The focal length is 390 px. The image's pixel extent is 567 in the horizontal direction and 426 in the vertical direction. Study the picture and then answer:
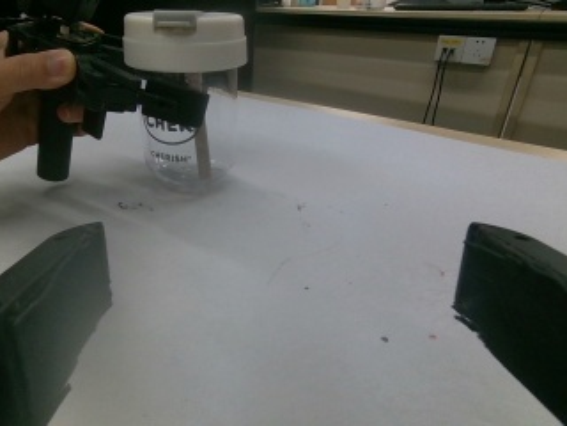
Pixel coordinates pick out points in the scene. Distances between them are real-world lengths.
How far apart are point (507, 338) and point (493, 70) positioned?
58.54 inches

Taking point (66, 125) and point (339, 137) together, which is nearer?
point (66, 125)

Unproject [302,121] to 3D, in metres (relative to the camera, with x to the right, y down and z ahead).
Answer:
(0.022, -0.110, 0.471)

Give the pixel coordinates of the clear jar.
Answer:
(181,134)

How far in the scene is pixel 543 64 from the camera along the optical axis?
1.263m

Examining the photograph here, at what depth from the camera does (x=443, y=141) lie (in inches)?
16.56

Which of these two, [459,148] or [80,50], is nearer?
[80,50]

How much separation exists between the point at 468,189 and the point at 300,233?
0.513ft

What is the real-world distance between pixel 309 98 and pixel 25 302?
1728 mm

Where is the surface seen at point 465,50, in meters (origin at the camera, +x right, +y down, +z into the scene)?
(0.596, -0.536, 1.326)

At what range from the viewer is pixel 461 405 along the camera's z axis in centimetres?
15.4

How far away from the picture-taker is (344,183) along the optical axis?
1.064 feet

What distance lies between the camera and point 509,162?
37.5 centimetres

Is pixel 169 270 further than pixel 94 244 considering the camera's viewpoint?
Yes

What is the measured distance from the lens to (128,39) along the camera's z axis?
0.231 metres

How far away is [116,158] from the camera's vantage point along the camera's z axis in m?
0.355

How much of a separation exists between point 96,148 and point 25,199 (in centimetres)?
11.3

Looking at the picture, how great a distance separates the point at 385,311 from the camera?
197 millimetres
